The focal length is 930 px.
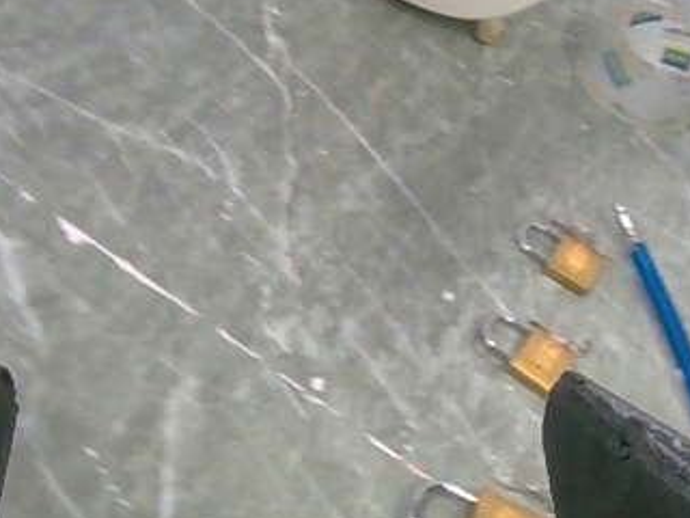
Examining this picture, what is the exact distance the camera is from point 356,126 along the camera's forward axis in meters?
0.637

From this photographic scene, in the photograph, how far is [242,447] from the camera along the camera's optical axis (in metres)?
0.478

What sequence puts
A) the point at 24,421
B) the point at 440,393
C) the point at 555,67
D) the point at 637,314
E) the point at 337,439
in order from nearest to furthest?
1. the point at 24,421
2. the point at 337,439
3. the point at 440,393
4. the point at 637,314
5. the point at 555,67

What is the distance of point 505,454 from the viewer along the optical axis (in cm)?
51.8

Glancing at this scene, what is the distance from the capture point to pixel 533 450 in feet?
1.718

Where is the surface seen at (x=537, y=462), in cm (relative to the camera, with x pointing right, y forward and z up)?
(10.7, 51.9, -11.3)

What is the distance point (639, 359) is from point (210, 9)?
0.378 metres

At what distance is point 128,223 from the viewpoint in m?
0.540

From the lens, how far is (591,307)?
59.7 cm

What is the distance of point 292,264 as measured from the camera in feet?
1.816

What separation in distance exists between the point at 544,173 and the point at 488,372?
0.583ft

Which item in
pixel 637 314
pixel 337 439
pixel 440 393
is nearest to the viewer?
pixel 337 439

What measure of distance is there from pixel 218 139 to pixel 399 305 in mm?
159

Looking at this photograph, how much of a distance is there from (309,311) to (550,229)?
0.189 meters

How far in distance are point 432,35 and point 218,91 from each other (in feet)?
0.615

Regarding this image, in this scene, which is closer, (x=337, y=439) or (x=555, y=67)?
(x=337, y=439)

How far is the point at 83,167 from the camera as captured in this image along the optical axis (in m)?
0.555

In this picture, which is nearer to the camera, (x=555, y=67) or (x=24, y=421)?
(x=24, y=421)

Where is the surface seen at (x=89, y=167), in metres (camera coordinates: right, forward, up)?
(-0.154, 0.556, 0.055)

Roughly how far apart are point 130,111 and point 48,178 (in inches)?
3.03

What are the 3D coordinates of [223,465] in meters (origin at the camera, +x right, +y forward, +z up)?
(-0.062, 0.469, -0.104)

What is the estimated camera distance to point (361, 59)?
26.68 inches
